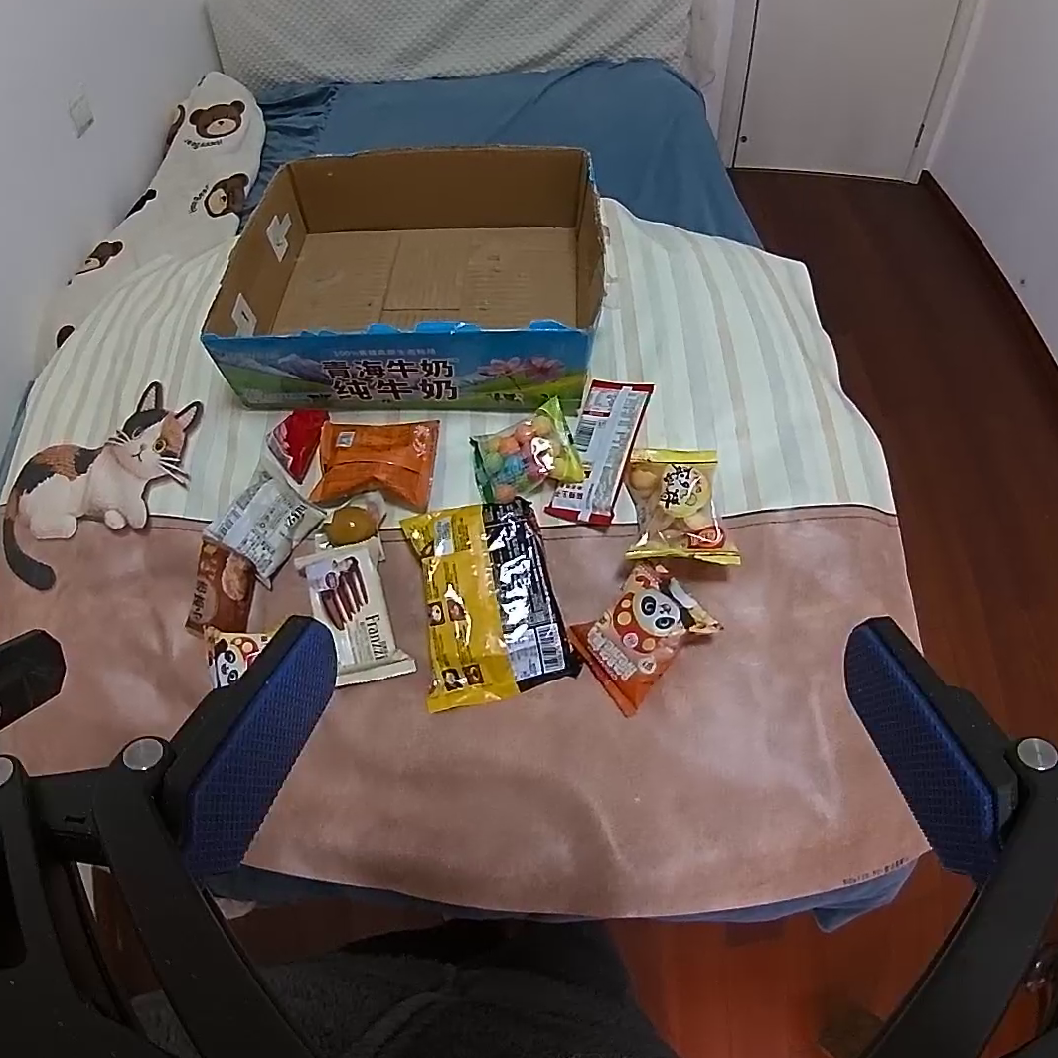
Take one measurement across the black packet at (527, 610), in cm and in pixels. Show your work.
Real size: about 15.5 cm
Opposite edges: (496, 503), (548, 682)
Apparent size = sqrt((548 - 496)^2 + (682 - 503)^2) = 186 px
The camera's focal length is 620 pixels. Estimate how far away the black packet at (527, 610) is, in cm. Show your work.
Depth = focal length * real size / apparent size = 620 * 15.5 / 186 = 51.7 cm
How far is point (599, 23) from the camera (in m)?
1.579
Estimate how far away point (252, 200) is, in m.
1.340
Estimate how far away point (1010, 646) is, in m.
1.180
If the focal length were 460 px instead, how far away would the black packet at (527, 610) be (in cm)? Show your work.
Depth = focal length * real size / apparent size = 460 * 15.5 / 186 = 38.3 cm
